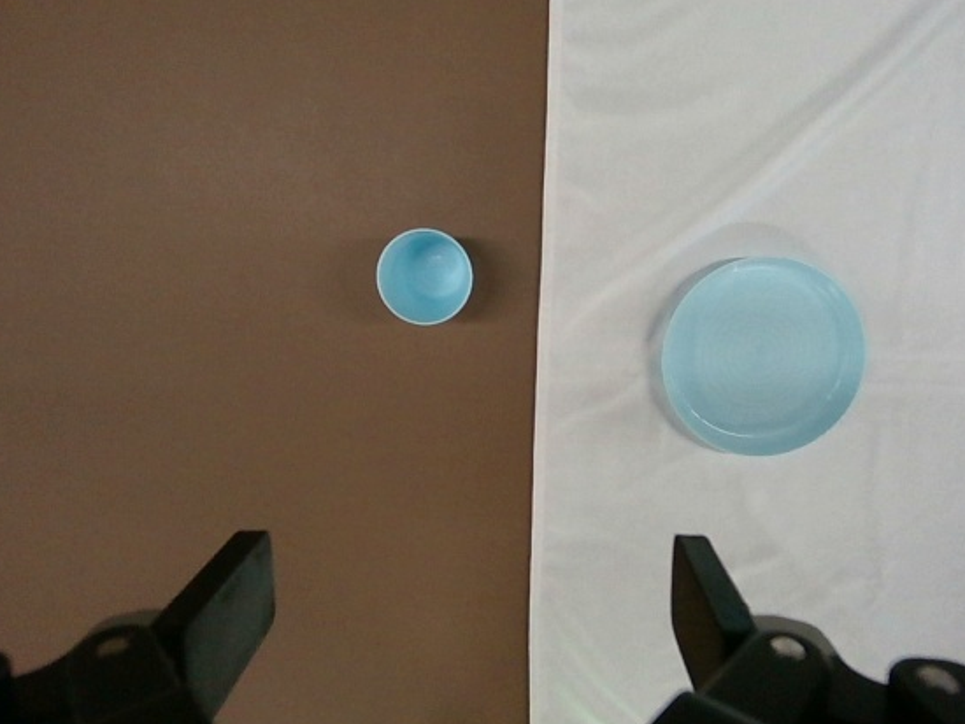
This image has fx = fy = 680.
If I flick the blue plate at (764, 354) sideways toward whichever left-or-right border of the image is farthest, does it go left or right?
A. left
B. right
A
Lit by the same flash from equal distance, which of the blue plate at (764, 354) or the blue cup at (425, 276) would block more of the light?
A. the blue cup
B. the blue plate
B
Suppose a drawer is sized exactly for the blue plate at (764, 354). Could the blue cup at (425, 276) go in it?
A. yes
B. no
A
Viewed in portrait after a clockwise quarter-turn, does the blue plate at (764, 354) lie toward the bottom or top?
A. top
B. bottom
B
